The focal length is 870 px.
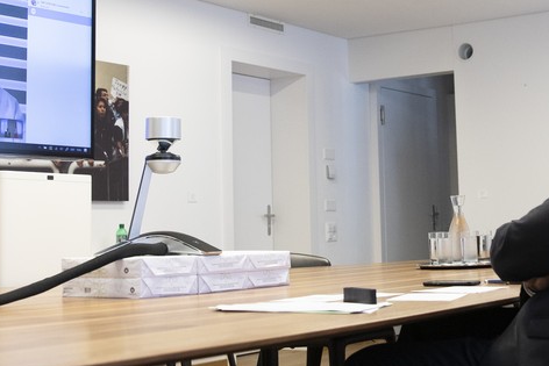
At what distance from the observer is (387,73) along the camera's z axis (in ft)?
25.3

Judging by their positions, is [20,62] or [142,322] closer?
[142,322]

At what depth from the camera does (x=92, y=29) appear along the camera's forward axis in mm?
2196

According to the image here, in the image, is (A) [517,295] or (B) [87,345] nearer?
(B) [87,345]

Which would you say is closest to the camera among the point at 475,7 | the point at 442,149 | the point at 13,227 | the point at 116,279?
the point at 116,279

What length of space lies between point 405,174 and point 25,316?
727 centimetres

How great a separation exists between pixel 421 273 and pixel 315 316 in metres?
1.42

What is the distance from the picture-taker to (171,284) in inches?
67.1

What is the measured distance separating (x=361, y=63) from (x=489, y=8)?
54.3 inches

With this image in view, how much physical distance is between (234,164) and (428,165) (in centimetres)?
258

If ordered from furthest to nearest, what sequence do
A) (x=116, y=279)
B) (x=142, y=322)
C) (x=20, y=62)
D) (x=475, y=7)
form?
(x=475, y=7) → (x=20, y=62) → (x=116, y=279) → (x=142, y=322)

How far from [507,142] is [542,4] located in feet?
3.75

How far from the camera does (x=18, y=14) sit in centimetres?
201

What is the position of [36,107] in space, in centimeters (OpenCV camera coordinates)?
(-56, -18, 204)

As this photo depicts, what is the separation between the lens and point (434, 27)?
751cm

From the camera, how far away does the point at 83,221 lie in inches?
103

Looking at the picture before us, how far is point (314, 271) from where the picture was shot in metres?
2.76

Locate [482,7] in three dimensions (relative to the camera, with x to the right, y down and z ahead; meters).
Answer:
(1.62, -1.38, 6.86)

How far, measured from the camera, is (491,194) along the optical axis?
7.26 m

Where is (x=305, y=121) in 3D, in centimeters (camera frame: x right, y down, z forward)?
(26, -52, 729)

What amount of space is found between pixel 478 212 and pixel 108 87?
338 centimetres

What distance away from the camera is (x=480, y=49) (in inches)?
288

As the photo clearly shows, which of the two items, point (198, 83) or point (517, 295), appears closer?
point (517, 295)
